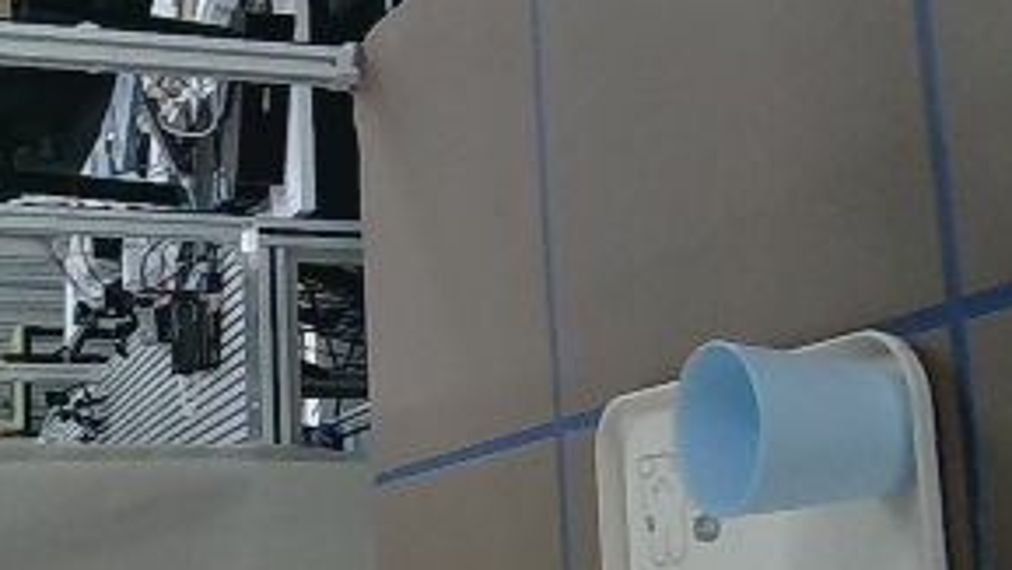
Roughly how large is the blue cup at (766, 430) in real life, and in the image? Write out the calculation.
Real span ≈ 9.9 cm
Edges: (677, 430), (912, 430)
Apparent span = 912 - 677 = 235 px
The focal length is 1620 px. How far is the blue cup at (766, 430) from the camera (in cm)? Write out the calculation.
Distance from the camera = focal length · real span / apparent span = 1620 · 9.9 / 235 = 68.2 cm
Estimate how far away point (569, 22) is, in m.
1.058
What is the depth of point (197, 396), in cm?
229.0
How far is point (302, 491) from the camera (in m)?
1.976
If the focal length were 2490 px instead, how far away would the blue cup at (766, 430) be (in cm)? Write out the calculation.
Distance from the camera = focal length · real span / apparent span = 2490 · 9.9 / 235 = 104.9 cm
